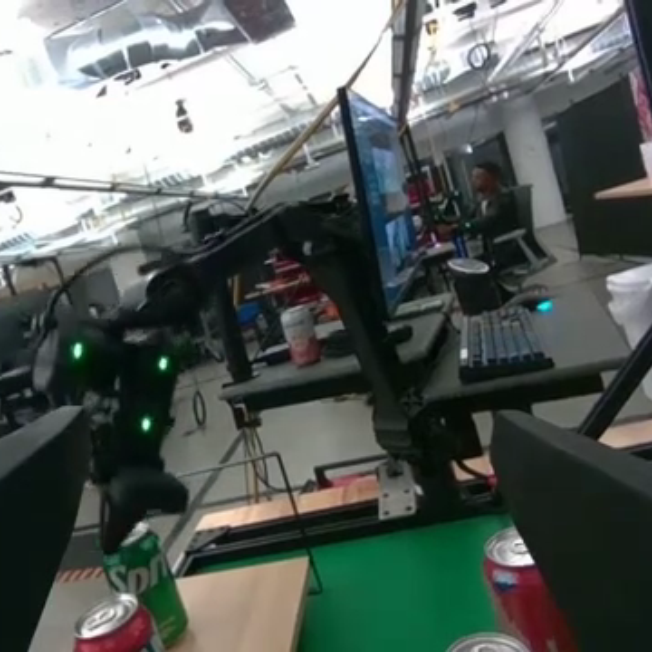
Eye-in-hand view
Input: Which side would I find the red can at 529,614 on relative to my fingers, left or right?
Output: Right
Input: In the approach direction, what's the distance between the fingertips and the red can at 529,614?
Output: 24.3 centimeters
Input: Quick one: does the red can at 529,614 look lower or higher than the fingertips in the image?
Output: Lower
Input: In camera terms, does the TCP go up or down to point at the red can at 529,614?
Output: Down
